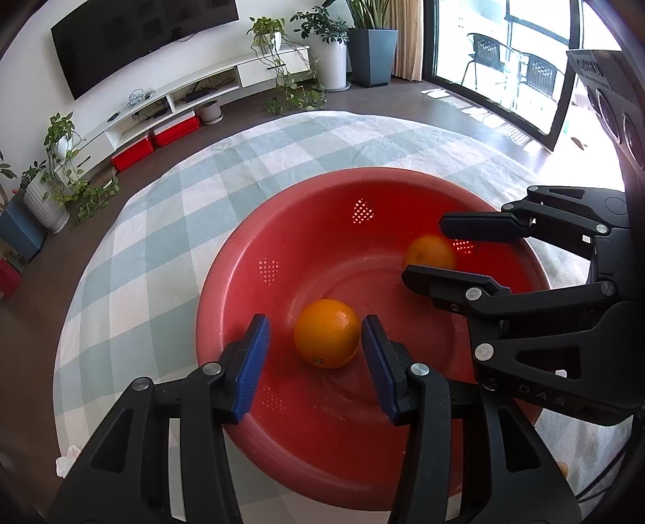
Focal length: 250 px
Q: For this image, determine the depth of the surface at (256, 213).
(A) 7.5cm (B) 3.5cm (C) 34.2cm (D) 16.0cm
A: (D)
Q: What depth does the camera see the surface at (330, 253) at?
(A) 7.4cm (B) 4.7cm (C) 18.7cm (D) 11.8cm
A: (C)
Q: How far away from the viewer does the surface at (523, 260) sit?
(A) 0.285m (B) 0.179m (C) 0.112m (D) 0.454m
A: (C)
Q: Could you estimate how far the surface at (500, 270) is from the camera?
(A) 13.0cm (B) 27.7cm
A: (A)
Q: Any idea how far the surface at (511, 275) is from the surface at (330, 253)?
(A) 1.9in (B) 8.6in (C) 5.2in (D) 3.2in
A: (C)
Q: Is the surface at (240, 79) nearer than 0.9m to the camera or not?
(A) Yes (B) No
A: (B)
